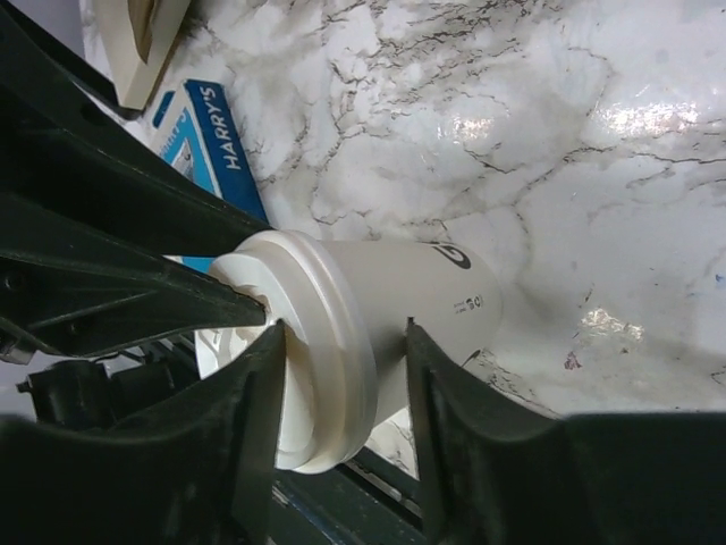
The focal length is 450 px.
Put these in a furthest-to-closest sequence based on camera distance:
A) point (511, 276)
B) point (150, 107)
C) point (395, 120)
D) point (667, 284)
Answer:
point (150, 107) > point (395, 120) > point (511, 276) > point (667, 284)

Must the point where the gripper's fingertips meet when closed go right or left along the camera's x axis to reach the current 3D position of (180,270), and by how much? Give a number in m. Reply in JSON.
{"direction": "left", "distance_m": 0.056}

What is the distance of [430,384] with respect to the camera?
0.337ft

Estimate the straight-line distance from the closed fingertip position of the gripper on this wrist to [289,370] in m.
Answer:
0.023

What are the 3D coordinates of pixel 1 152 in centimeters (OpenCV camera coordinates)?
(-11.8, -3.9, 14.2)

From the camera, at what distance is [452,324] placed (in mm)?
173

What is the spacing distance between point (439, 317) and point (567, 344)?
0.231 feet

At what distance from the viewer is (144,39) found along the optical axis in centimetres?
37.1

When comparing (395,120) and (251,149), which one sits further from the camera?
(251,149)

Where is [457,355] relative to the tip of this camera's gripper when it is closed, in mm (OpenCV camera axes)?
(44, 14, 37)

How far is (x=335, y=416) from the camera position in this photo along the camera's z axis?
131 mm

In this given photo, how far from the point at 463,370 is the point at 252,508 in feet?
0.190

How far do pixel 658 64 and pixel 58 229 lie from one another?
0.209 meters

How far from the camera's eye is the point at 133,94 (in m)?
0.449

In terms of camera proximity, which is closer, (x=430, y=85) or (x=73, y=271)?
(x=73, y=271)

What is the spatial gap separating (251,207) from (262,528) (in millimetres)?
264

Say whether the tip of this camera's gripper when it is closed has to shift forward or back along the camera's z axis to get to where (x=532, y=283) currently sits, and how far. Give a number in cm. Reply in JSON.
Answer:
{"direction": "forward", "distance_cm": 5.5}

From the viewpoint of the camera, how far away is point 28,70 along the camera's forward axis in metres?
0.137

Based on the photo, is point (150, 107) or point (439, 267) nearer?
point (439, 267)

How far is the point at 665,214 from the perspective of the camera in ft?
0.537

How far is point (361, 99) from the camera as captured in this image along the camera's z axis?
0.859ft

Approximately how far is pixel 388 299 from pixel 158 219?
94 mm

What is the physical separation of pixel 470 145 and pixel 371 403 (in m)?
0.140

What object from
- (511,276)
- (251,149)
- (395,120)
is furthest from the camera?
(251,149)

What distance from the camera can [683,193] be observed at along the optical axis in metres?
0.159

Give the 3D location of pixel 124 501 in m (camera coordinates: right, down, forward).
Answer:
(-0.030, 0.028, 0.055)

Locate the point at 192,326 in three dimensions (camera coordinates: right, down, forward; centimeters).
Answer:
(-6.5, 1.9, 16.6)
